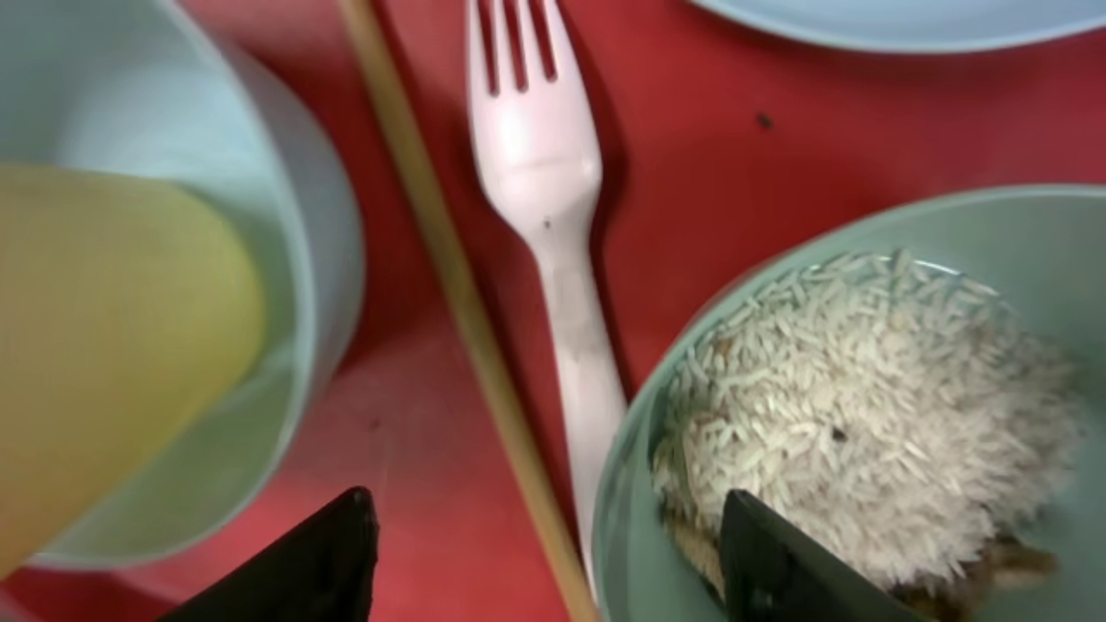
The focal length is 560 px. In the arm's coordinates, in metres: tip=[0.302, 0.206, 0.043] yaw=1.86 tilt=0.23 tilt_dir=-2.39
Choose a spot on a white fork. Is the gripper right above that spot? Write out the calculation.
White fork: pixel (536, 144)
Going straight down, the gripper lands at: (566, 410)
Offset right in the picture ≈ -0.006 m
Offset up in the picture ≈ 0.062 m
Picture right, in the arm's axes = (cos(yaw), sin(yaw)) = (cos(1.86), sin(1.86)) = (-0.285, 0.958)
Picture up, in the arm's axes = (-sin(yaw), cos(yaw)) = (-0.958, -0.285)
Move = offset right × picture right + offset up × picture up = -0.006 × (-0.285, 0.958) + 0.062 × (-0.958, -0.285) = (-0.058, -0.023) m
Target = tip + move = (0.302, 0.206) + (-0.058, -0.023) = (0.244, 0.183) m
Distance to move = √((-0.058)² + (-0.023)²) = 0.062 m
Lined up (within 0.02 m)? 0.062 ≥ 0.02, so no
